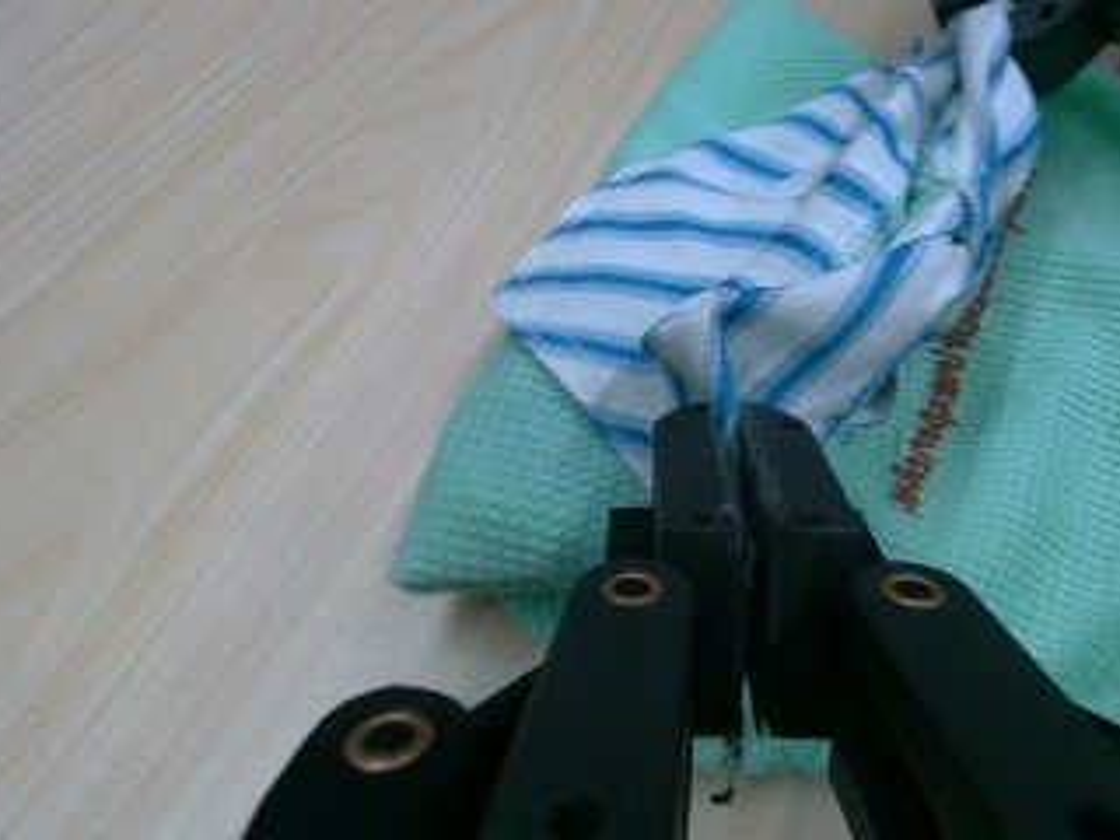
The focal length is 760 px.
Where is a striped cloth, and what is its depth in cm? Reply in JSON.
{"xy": [768, 257], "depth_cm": 12.6}
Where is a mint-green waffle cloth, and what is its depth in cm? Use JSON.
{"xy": [1107, 491], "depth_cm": 14.6}
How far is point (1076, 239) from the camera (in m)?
0.169
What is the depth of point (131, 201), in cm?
18.5
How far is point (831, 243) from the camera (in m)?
0.119
